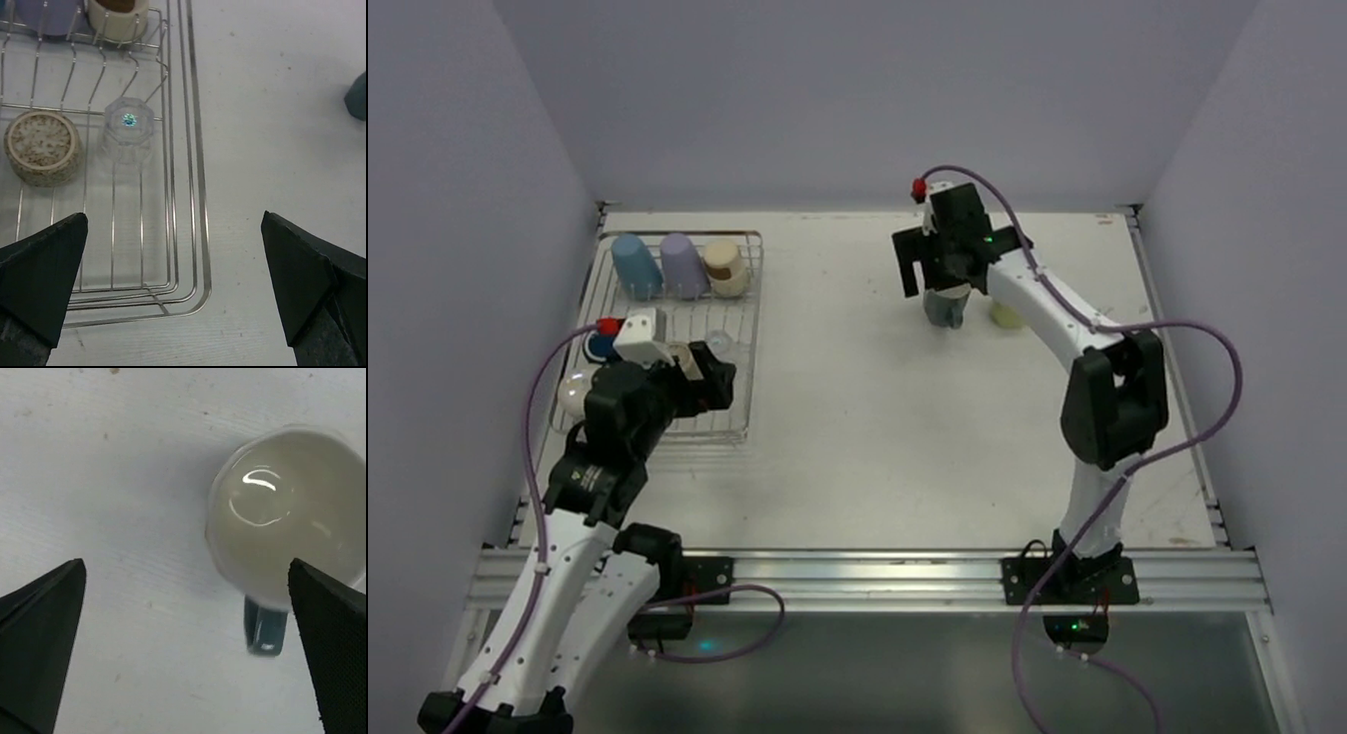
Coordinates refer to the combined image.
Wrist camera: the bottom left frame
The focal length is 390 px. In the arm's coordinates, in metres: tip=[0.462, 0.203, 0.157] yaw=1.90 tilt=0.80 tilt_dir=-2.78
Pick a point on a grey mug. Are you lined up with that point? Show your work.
Grey mug: at (297, 512)
Where the gripper would land, going straight down: (193, 515)
Offset right in the image ≈ 0.074 m
Offset up in the image ≈ 0.004 m
Image right, in the arm's axes = (cos(yaw), sin(yaw)) = (cos(1.90), sin(1.90)) = (-0.323, 0.946)
Image up, in the arm's axes = (-sin(yaw), cos(yaw)) = (-0.946, -0.323)
Move = offset right × image right + offset up × image up = 0.074 × (-0.323, 0.946) + 0.004 × (-0.946, -0.323) = (-0.028, 0.069) m
New position = tip + move = (0.462, 0.203) + (-0.028, 0.069) = (0.434, 0.272) m
Distance to move = √((-0.028)² + 0.069²) = 0.074 m
Lined up (within 0.02 m)? 0.074 ≥ 0.02, so no
